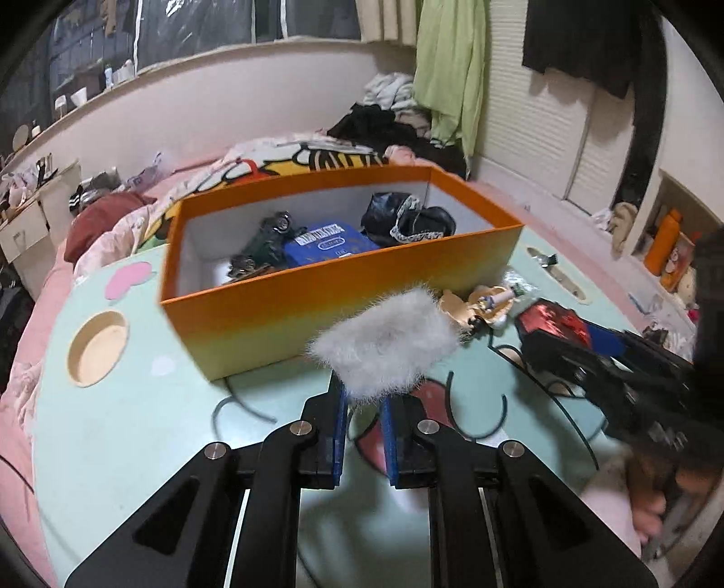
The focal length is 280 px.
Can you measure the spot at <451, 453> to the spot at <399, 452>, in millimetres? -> 15 millimetres.
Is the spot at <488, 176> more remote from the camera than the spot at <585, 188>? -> Yes.
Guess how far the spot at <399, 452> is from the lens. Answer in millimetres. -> 73 millimetres.
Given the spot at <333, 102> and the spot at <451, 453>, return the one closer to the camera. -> The spot at <451, 453>.
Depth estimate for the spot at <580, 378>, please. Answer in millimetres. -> 96 millimetres.
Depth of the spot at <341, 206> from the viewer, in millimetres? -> 242 millimetres.
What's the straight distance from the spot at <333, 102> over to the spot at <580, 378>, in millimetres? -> 1460 millimetres.
